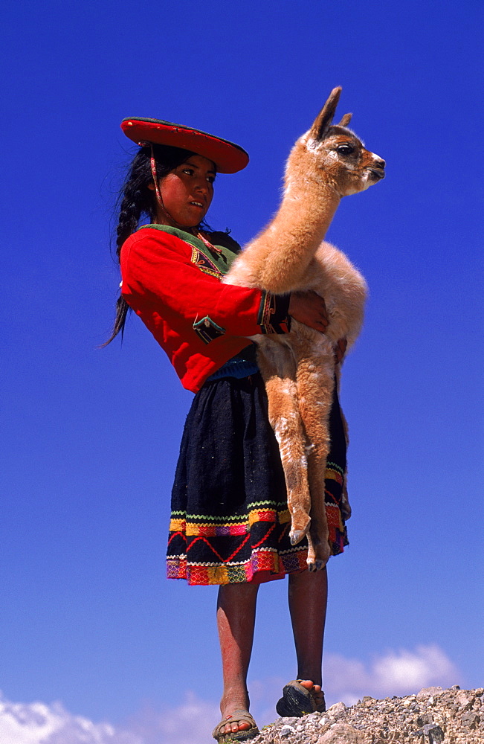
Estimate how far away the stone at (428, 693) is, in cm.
441.4
